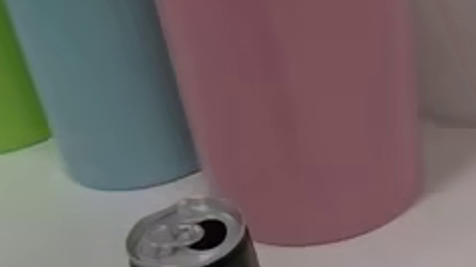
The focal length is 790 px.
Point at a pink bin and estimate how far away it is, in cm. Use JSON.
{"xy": [282, 1], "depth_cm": 41.4}
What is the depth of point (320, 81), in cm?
43.7
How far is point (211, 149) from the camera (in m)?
0.487
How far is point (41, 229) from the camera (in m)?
0.565
